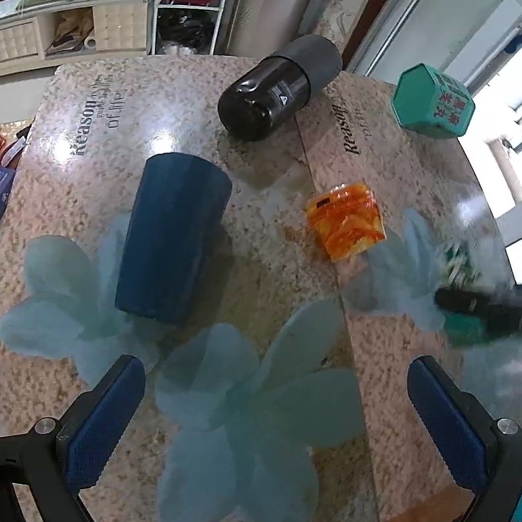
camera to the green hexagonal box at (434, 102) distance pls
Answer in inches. 14in
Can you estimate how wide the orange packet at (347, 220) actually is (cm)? 6cm
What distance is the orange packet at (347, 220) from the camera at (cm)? 26cm
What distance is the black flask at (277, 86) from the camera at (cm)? 28cm
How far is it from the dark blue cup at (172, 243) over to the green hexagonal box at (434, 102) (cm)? 39cm
